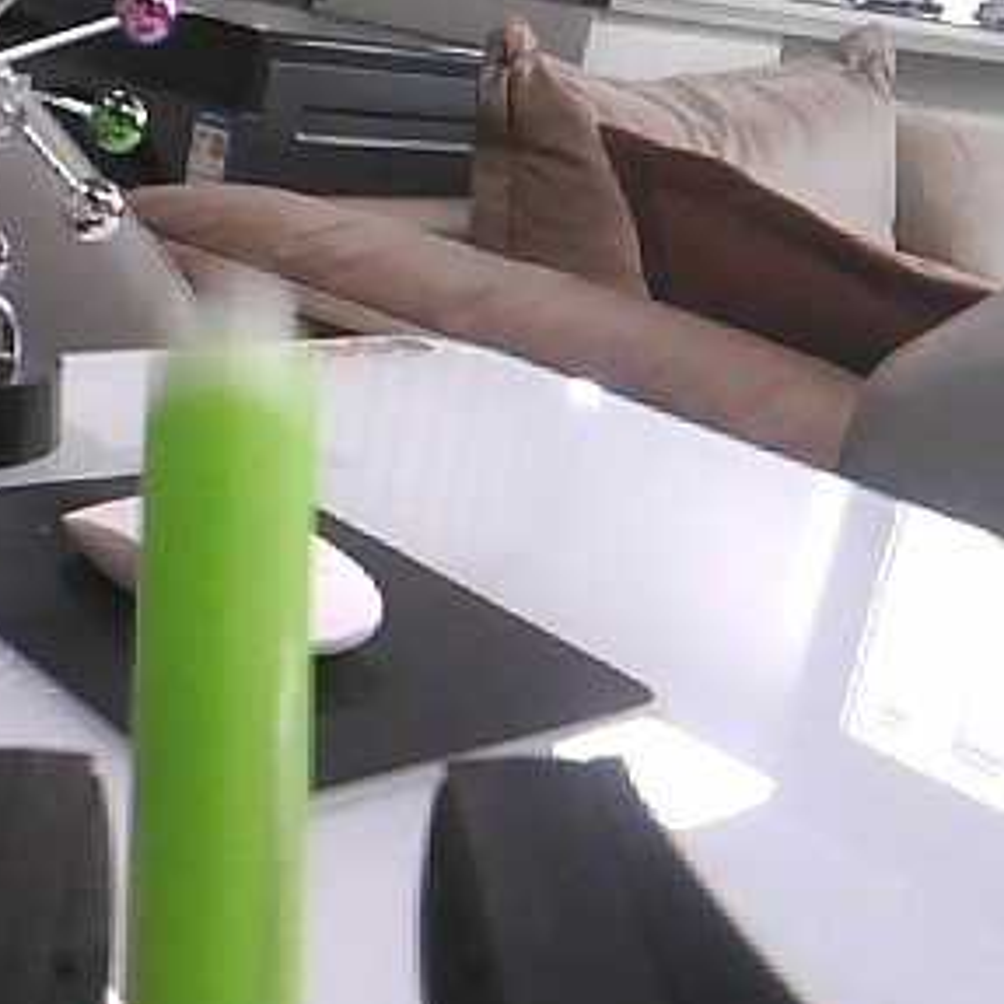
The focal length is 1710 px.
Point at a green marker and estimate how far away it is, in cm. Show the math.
Position in the image: (222, 694)
Edges: (131, 853), (302, 860)
Size in pixels = √((302 − 131)² + (860 − 853)²) = 171 px
Actual size ≈ 1.1 cm
Distance = focal length × actual size / size in pixels = 1710 × 1.1 / 171 = 11.0 cm
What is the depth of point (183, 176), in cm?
193.8
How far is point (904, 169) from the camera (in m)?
2.272
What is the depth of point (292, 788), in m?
0.109
